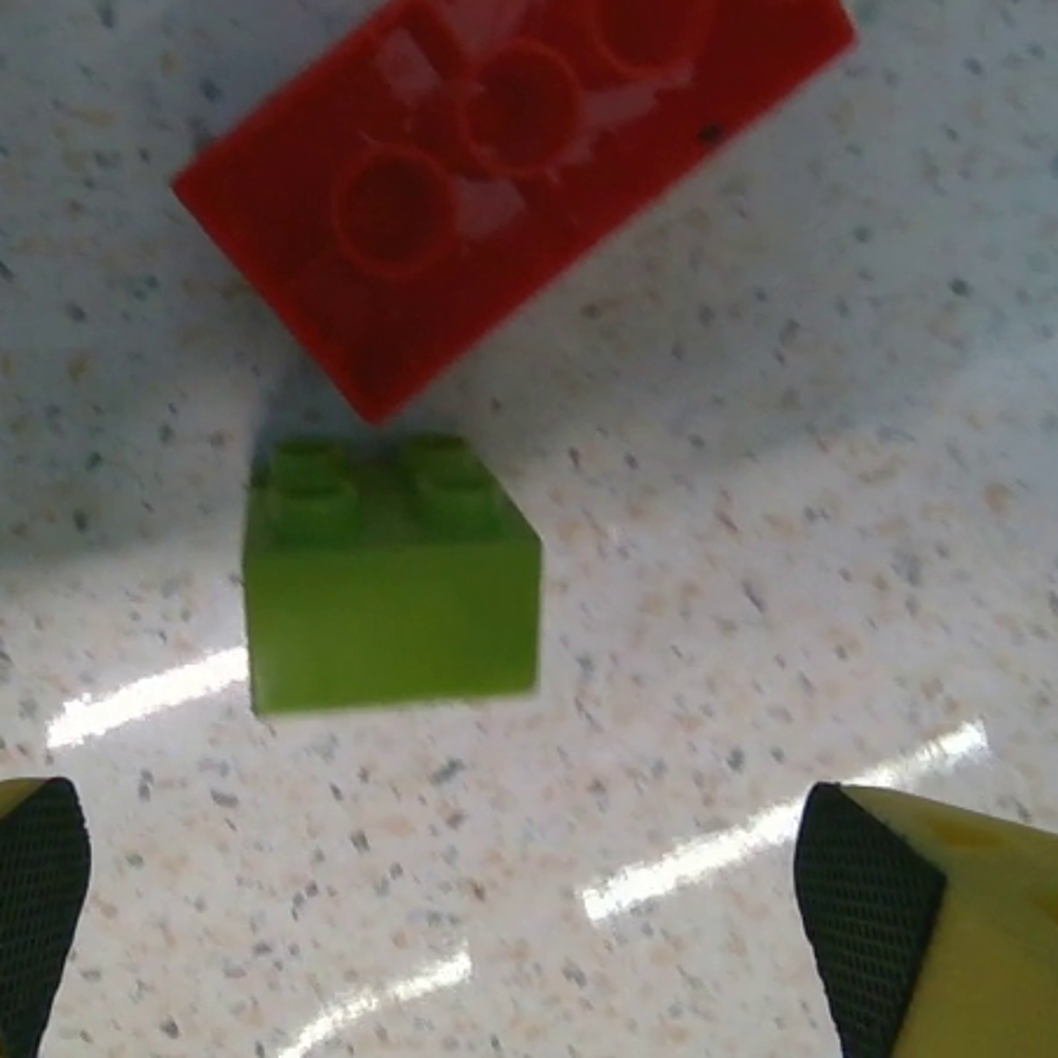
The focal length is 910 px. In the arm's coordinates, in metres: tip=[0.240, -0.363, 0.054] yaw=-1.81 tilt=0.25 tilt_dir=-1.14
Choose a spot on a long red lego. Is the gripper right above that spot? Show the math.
Long red lego: pixel (511, 134)
Where the gripper would land: (385, 643)
Offset right in the image: about 0.011 m
Offset up in the image: about 0.068 m
Image right, in the arm's axes = (cos(yaw), sin(yaw)) = (cos(-1.81), sin(-1.81)) = (-0.237, -0.972)
Image up, in the arm's axes = (-sin(yaw), cos(yaw)) = (0.972, -0.237)
Move = offset right * image right + offset up * image up = 0.011 * (-0.237, -0.972) + 0.068 * (0.972, -0.237) = (0.063, -0.027) m
Target = tip + move = (0.240, -0.363) + (0.063, -0.027) = (0.303, -0.390) m
Distance to move = sqrt(0.063^2 + (-0.027)^2) = 0.069 m
Lined up (within 0.02 m)? 0.069 >= 0.02, so no
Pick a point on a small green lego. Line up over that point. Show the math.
Small green lego: pixel (389, 572)
Where the gripper would land: (385, 643)
Offset right in the image: about -0.003 m
Offset up in the image: about 0.024 m
Image right, in the arm's axes = (cos(yaw), sin(yaw)) = (cos(-1.81), sin(-1.81)) = (-0.237, -0.972)
Image up, in the arm's axes = (-sin(yaw), cos(yaw)) = (0.972, -0.237)
Move = offset right * image right + offset up * image up = -0.003 * (-0.237, -0.972) + 0.024 * (0.972, -0.237) = (0.024, -0.003) m
Target = tip + move = (0.240, -0.363) + (0.024, -0.003) = (0.264, -0.366) m
Distance to move = sqrt(0.024^2 + (-0.003)^2) = 0.024 m
Lined up to begin with (within 0.02 m)? 0.024 >= 0.02, so no
